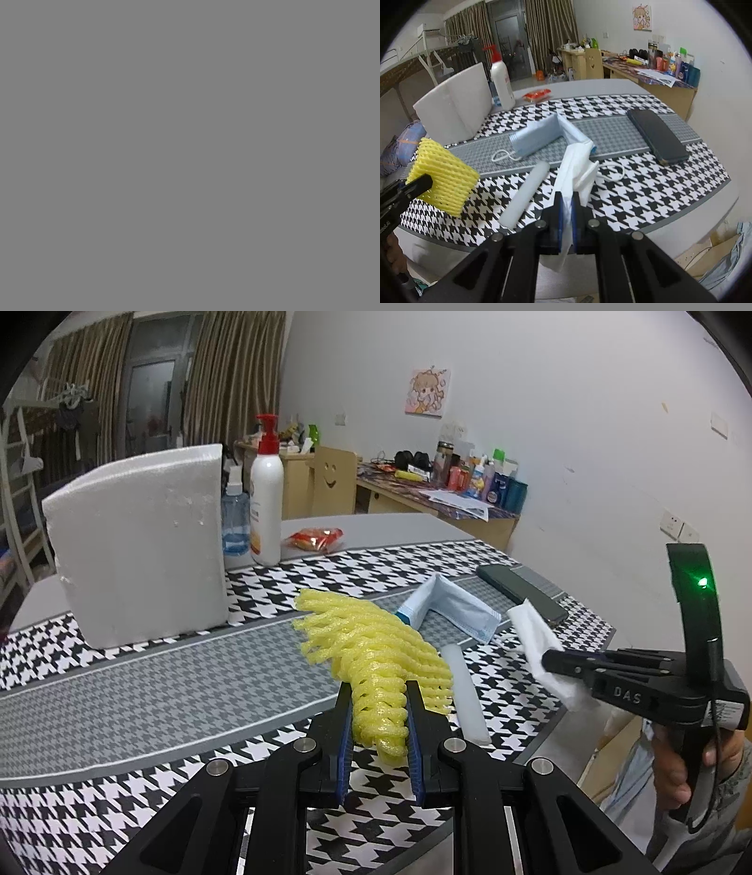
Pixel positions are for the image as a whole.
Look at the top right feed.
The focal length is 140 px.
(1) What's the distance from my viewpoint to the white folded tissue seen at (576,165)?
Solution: 5.3 in
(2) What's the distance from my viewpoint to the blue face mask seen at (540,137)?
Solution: 9.1 in
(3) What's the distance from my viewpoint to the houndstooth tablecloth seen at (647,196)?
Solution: 6.5 in
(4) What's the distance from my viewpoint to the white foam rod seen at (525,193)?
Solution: 7.0 in
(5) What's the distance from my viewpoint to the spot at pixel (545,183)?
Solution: 7.7 in
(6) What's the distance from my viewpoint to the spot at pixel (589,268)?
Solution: 4.6 in
